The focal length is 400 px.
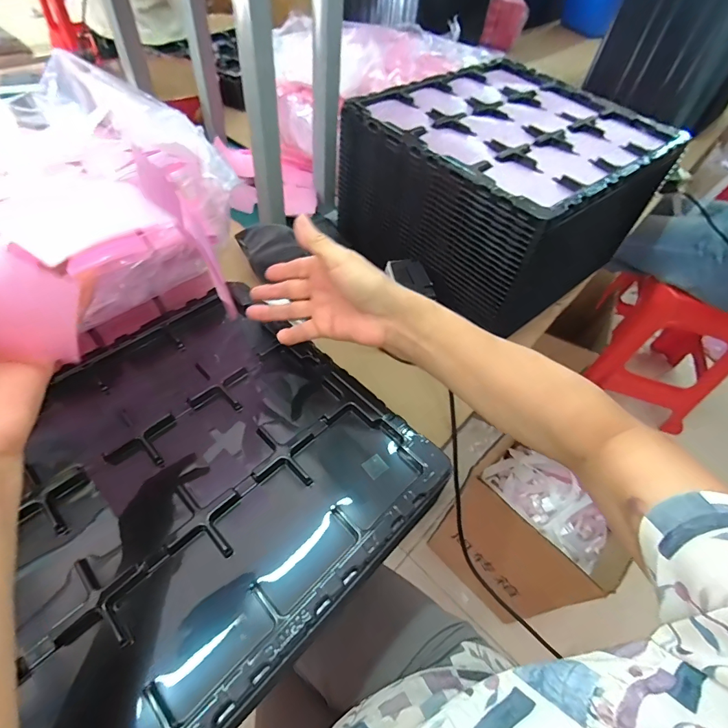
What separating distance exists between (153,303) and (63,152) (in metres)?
0.209

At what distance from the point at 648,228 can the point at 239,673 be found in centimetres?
131.6

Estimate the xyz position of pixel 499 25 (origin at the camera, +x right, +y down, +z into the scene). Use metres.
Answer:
(0.490, -1.227, 1.464)

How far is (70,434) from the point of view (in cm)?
47.7

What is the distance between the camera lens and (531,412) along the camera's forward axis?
0.349m

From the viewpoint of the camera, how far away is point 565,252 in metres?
0.571

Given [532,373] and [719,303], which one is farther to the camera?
[719,303]

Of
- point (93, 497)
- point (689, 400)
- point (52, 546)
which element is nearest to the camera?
point (52, 546)

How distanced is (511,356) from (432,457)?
115 mm

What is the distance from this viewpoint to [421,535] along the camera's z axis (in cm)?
108.3

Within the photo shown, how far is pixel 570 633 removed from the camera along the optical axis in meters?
0.995

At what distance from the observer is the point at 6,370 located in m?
0.234

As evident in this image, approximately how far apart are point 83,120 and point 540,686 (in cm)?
71.5

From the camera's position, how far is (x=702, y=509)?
25.3 centimetres

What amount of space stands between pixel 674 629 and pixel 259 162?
2.125 ft

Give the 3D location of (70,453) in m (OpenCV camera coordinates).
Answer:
(-0.341, 0.104, 0.470)

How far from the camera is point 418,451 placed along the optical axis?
373 millimetres

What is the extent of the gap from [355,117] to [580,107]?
0.344 m

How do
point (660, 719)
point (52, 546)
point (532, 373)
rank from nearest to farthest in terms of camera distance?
point (660, 719)
point (532, 373)
point (52, 546)

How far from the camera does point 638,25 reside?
108.1cm

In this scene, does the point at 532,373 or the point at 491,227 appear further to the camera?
the point at 491,227

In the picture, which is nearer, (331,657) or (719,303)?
(331,657)

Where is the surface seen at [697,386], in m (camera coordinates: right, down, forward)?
(0.958, 0.066, 1.160)
